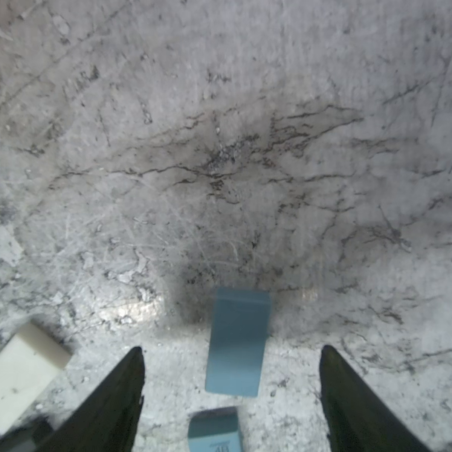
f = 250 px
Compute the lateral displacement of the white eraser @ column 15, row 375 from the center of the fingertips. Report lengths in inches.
3.8 in left
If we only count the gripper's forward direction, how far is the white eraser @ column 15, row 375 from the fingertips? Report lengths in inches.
0.3 in
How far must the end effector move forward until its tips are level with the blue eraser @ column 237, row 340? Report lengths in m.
0.015 m
